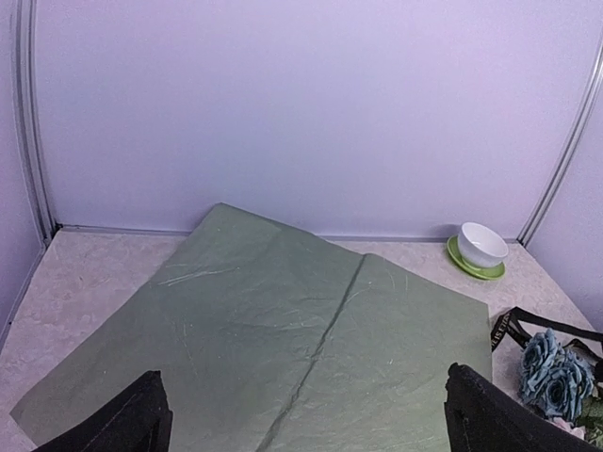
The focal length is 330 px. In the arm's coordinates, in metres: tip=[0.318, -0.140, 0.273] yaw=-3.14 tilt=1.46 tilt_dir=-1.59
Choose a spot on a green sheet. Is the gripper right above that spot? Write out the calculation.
Green sheet: pixel (289, 341)
Where the gripper would land: below the picture
Error right in the picture ≈ 0.034 m
Error up in the picture ≈ 0.222 m
Picture right, in the arm's axes = (cos(yaw), sin(yaw)) = (cos(-3.14), sin(-3.14)) = (-1.000, -0.002)
Picture up, in the arm's axes = (-sin(yaw), cos(yaw)) = (0.002, -1.000)
Move = error right · picture right + error up · picture up = 0.034 · (-1.000, -0.002) + 0.222 · (0.002, -1.000) = (-0.034, -0.222) m
Target = tip + move = (0.318, -0.140) + (-0.034, -0.222) = (0.284, -0.362) m
Distance to move = √((-0.034)² + (-0.222)²) = 0.225 m
Lined up (within 0.02 m)? 0.225 ≥ 0.02, so no
